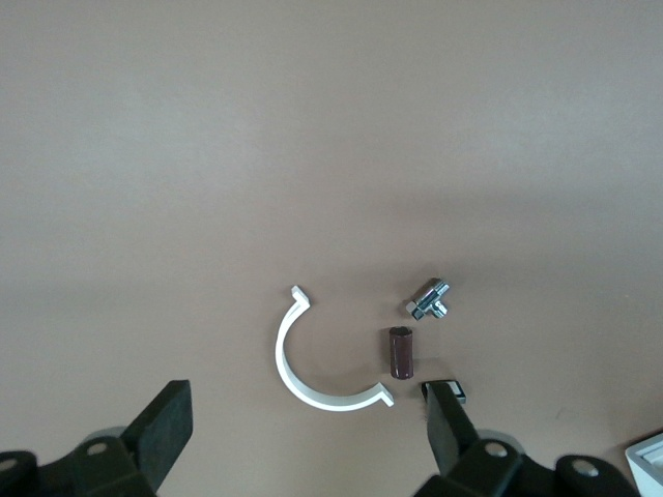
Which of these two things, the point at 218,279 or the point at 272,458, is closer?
the point at 218,279

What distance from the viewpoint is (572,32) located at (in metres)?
0.457

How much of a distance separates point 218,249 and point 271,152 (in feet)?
0.439

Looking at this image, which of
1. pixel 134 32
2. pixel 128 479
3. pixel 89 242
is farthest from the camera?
pixel 89 242

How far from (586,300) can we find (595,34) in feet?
1.062

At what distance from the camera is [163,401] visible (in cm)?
13.0

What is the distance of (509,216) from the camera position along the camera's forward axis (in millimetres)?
498

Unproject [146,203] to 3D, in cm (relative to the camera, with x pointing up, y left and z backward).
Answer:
(5.9, 22.4, -47.5)

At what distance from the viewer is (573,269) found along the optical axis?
0.517 metres

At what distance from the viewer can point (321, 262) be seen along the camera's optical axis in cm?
50.0

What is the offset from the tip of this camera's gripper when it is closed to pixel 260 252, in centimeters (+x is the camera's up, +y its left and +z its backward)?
(6.3, 8.1, -33.0)

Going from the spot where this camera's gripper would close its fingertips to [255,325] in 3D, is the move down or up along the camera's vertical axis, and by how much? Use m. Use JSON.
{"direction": "down", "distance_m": 0.031}

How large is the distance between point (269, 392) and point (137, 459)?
439 mm

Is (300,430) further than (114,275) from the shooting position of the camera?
Yes

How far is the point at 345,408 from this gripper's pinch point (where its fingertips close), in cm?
38.3

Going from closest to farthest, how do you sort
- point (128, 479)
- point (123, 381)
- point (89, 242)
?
point (128, 479)
point (89, 242)
point (123, 381)

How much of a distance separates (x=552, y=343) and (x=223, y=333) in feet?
1.434

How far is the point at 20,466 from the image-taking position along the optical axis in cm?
9.6

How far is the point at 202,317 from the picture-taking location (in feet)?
1.666

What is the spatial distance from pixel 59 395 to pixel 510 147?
0.653m

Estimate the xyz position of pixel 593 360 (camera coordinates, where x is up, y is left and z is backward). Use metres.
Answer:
(-0.148, -0.354, -0.545)

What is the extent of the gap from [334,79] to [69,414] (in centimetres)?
54.6

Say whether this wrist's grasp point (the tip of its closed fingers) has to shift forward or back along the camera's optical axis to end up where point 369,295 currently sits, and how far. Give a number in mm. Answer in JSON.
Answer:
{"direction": "forward", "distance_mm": 347}

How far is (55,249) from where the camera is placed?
0.482 metres

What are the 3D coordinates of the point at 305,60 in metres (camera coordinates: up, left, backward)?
(0.217, 0.033, -0.450)

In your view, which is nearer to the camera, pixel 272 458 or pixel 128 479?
pixel 128 479

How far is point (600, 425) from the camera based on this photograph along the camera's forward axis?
567 mm
